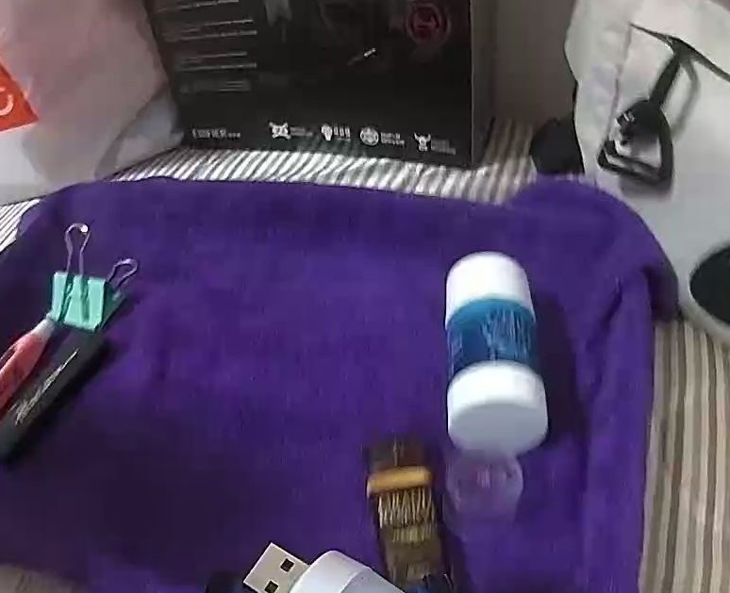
For the log: distance between the surface at (238, 185) and the surface at (248, 508)?

175 mm.

What's the depth to the surface at (335, 567)?

106 mm.

Depth to the surface at (489, 221), please.

265 mm.

The surface at (238, 185) vs the surface at (36, 399): how much deeper into the scene is the first?

68 mm.

Tell me the distance from the camera to the surface at (522, 547).

179 mm.

The surface at (58, 315) or the surface at (248, 508): which one is farther away from the camera?

The surface at (58, 315).

how far away is the surface at (522, 547) from the surface at (36, 399)

219 mm.

